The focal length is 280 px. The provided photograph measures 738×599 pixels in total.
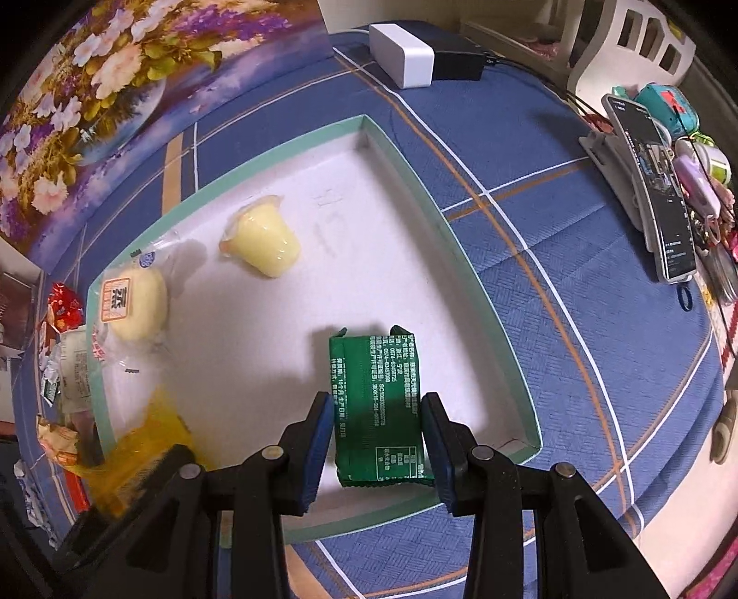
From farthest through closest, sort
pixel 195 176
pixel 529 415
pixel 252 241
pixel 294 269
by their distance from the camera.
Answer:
1. pixel 195 176
2. pixel 294 269
3. pixel 252 241
4. pixel 529 415

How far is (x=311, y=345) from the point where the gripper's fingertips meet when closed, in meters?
0.051

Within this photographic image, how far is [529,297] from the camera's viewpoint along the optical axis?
0.150 meters

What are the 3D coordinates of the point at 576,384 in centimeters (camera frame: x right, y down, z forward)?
(12.2, 3.6, 13.6)

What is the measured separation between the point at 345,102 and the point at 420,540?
342 millimetres

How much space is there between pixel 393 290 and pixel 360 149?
0.379 feet

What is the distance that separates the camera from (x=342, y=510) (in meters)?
0.133

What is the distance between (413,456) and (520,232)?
14.7cm

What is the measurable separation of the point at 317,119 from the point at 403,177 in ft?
0.409

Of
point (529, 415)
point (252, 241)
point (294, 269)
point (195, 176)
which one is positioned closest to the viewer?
point (529, 415)

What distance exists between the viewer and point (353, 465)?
0.113 metres

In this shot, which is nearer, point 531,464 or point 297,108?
point 531,464

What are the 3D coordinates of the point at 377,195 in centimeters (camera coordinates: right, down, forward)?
(0.3, -8.4, 17.2)

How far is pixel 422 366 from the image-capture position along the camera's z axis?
0.147 metres

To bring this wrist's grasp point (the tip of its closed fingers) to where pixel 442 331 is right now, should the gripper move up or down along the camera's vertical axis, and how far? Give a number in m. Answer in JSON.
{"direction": "up", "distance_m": 0.032}

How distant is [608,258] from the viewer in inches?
5.81

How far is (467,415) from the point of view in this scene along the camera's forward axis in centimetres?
14.0

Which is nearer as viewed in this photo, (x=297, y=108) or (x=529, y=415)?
(x=529, y=415)

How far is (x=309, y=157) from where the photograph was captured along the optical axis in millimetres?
176

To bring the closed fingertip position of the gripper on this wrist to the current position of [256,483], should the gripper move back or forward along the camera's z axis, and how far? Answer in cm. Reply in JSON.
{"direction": "back", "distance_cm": 6.7}

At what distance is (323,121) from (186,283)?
17.6 cm

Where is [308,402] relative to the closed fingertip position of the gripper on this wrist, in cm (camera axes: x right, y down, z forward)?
(-3.7, 0.7, 2.1)

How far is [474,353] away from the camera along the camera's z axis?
0.475 ft

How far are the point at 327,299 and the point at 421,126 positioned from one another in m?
0.160

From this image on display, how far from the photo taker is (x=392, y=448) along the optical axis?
0.113m

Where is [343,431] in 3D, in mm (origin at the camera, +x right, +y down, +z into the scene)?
(-13, 47, 117)

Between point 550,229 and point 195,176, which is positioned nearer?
point 550,229
